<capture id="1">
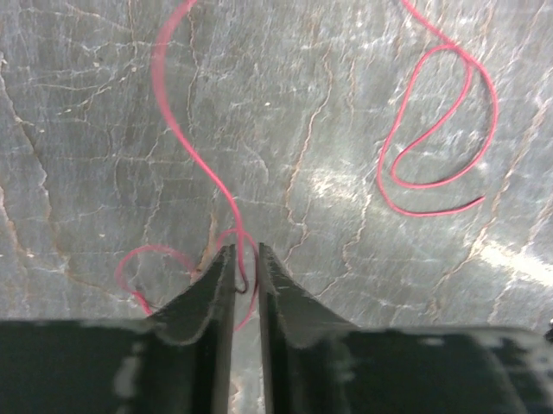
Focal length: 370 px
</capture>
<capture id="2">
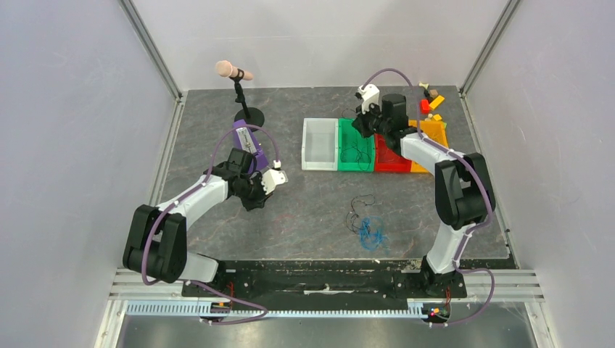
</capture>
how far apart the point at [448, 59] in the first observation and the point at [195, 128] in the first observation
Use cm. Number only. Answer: 10.4
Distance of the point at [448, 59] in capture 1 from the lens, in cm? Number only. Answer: 15.0
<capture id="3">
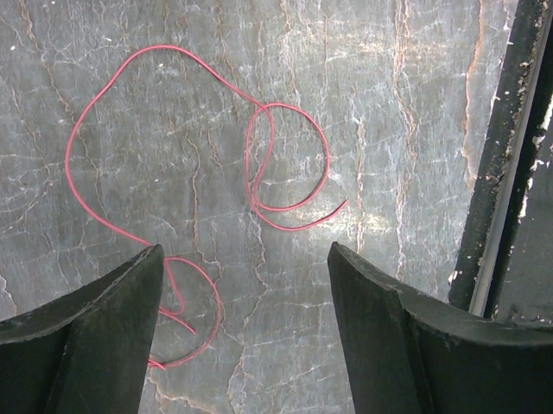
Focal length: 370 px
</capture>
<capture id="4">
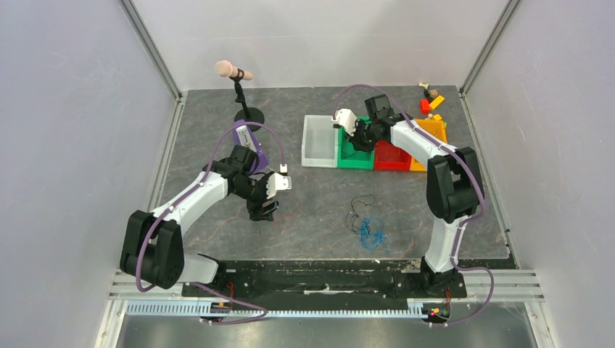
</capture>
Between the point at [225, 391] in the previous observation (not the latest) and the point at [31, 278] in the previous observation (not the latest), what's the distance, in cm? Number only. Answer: 13.1
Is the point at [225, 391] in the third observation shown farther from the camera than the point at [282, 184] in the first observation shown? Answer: yep
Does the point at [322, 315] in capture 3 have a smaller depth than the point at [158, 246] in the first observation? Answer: nope
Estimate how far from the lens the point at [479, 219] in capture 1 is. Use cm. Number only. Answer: 17.7
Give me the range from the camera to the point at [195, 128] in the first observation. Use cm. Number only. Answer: 15.2
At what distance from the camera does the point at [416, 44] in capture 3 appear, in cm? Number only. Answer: 20.0
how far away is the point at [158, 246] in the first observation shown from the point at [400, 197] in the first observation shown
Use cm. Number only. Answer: 11.2
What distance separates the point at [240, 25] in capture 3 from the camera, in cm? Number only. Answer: 18.4
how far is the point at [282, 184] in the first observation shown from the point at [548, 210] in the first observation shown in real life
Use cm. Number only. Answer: 12.2
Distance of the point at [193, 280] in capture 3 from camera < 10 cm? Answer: nope
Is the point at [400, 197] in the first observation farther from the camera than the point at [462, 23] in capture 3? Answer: nope
